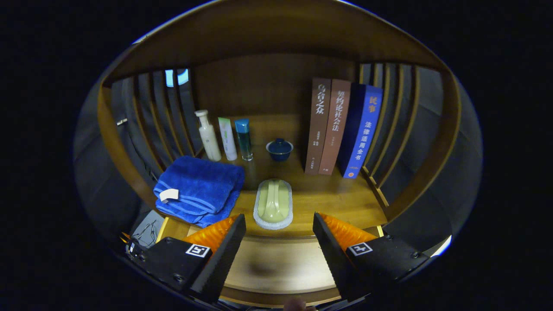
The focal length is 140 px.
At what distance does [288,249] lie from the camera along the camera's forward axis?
287mm

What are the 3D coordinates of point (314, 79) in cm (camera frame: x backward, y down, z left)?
(-21.5, -17.4, -6.4)

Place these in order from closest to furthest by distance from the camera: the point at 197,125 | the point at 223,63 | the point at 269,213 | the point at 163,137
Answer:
the point at 269,213
the point at 163,137
the point at 223,63
the point at 197,125

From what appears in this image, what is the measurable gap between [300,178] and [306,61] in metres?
0.38

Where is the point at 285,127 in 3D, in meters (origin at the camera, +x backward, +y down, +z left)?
(-0.448, -0.125, -0.019)

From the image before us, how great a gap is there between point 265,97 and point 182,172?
12.76 inches

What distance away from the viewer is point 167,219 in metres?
0.24

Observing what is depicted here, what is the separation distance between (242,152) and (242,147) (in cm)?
2.2

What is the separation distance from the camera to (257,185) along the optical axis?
0.34 meters

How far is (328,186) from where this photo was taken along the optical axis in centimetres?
32.8

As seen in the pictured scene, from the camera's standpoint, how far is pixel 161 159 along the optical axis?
0.26m

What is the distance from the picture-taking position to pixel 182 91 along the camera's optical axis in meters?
0.31

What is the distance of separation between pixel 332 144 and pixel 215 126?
0.39 m

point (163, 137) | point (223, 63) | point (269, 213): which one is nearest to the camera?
point (269, 213)

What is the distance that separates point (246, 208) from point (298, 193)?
0.400 feet

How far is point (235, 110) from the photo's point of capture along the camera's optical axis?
1.342 feet

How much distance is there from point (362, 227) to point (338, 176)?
171 millimetres

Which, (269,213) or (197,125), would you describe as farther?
(197,125)

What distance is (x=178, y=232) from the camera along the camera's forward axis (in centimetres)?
26.1

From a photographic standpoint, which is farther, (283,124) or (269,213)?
(283,124)

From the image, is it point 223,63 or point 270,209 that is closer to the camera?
point 270,209

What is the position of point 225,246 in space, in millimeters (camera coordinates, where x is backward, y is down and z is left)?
(-75, 68, 38)

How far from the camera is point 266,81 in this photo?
1.131 ft
